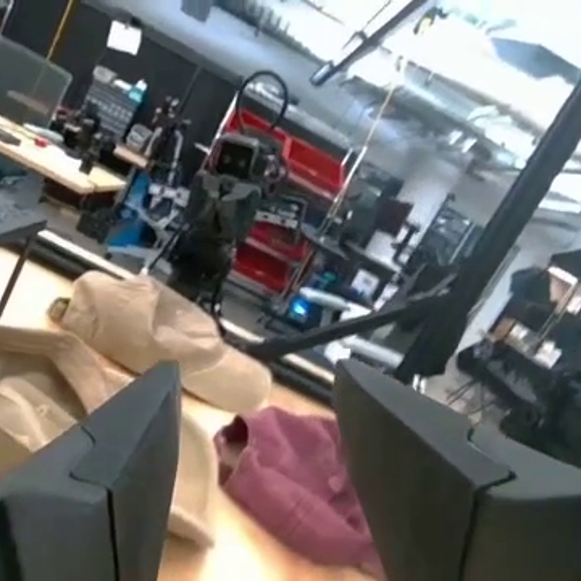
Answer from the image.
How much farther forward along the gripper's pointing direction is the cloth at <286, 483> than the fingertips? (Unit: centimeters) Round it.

27 centimeters ahead.

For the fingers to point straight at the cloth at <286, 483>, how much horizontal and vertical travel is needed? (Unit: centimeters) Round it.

Move the gripper 5 centimeters right and 25 centimeters down.

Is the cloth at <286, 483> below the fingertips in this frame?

Yes.

